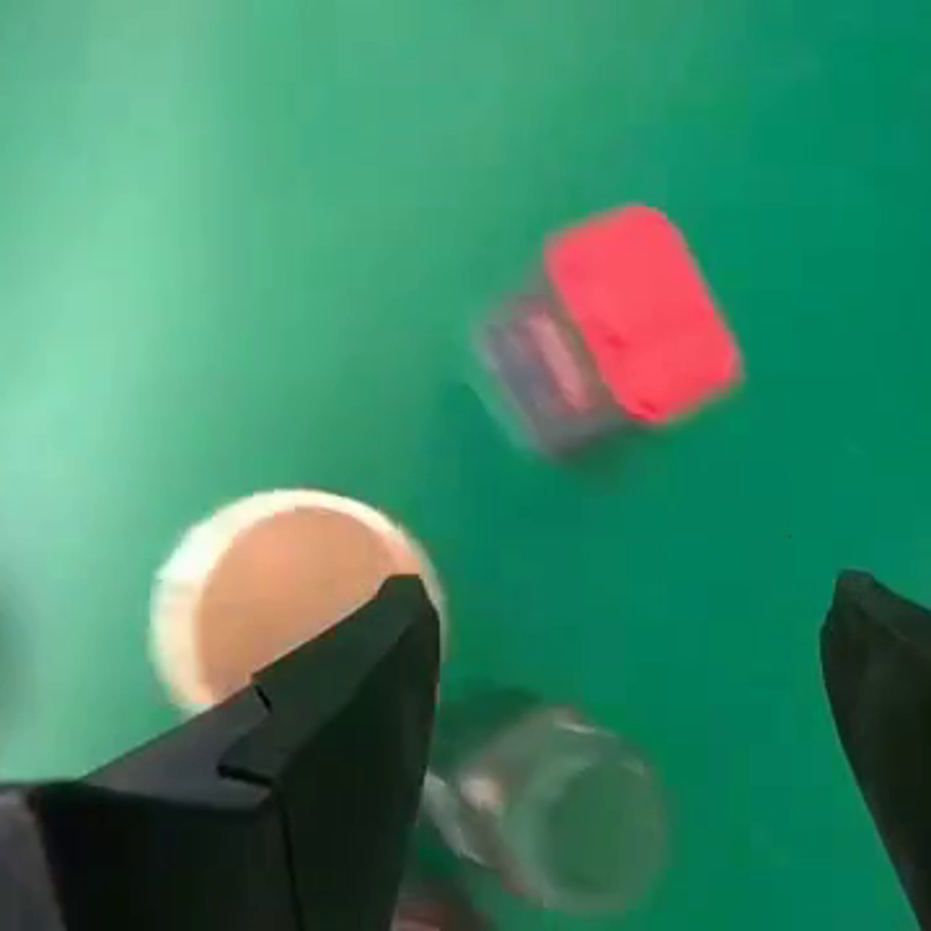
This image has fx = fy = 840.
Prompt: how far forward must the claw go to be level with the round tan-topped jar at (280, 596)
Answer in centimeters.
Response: 7.2 cm

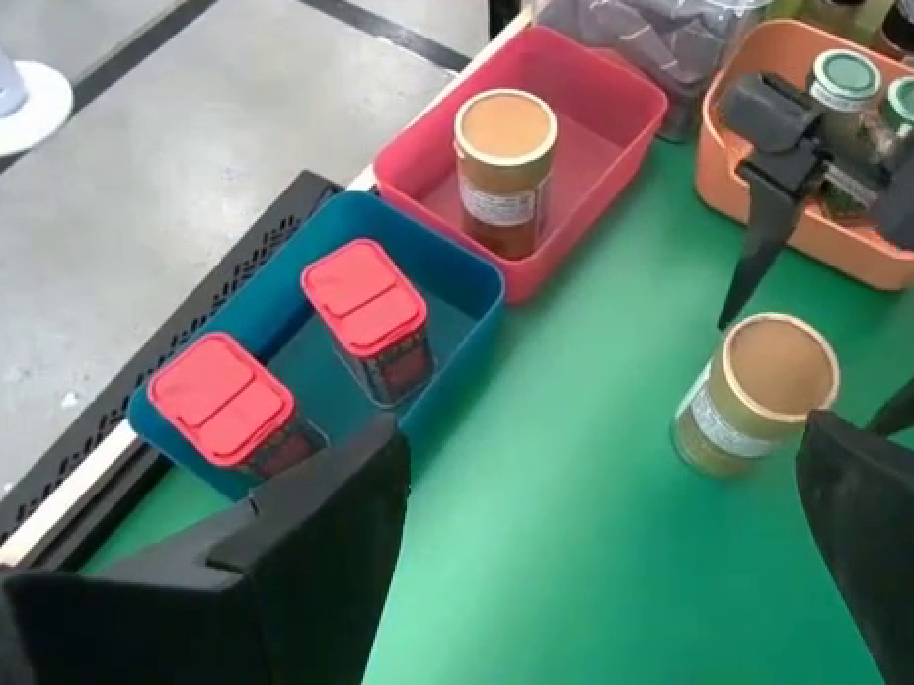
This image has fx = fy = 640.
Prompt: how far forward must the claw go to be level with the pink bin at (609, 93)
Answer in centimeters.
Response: 42.2 cm

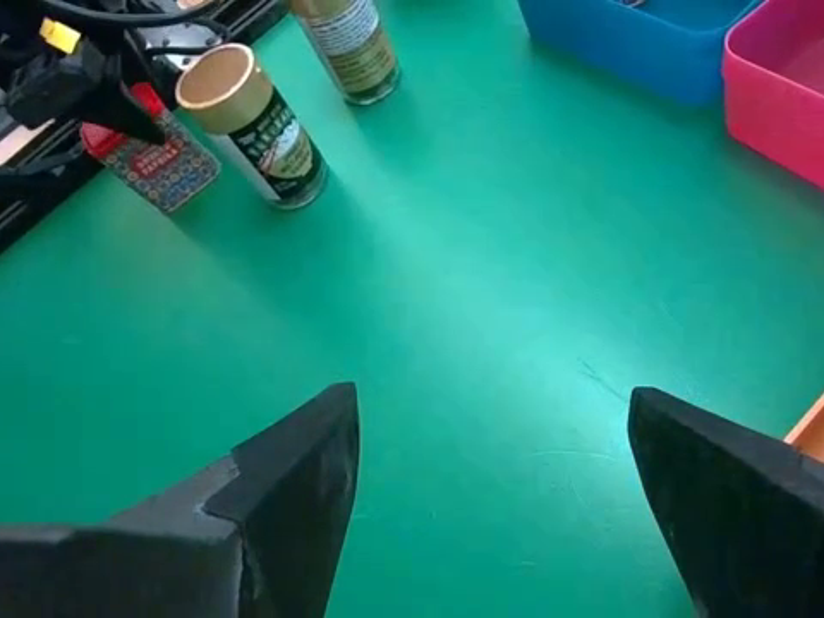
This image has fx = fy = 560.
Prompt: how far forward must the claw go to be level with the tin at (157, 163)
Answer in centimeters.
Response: 37.4 cm

